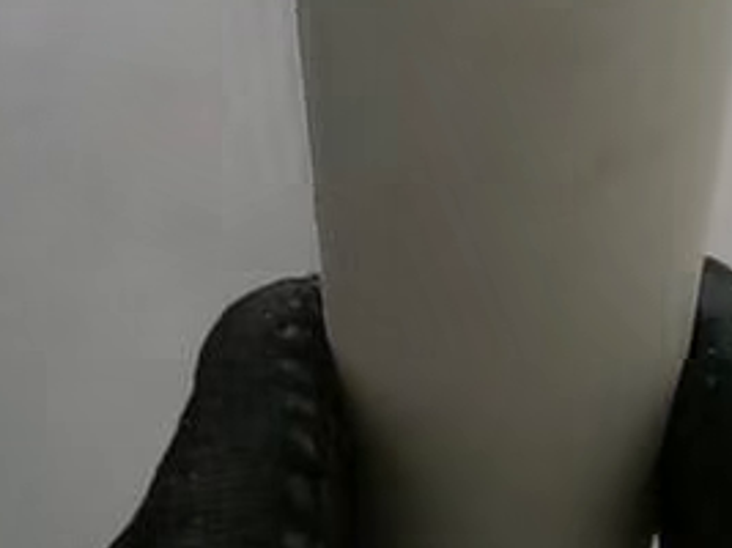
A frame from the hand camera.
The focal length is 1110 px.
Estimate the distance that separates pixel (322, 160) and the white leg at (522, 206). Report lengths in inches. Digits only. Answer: 0.6
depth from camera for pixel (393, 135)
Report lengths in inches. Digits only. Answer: 2.7
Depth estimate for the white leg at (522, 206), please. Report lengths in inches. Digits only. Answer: 2.6
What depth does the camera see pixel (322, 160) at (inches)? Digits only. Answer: 2.9
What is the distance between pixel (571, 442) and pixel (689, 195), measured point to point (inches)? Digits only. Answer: 0.7
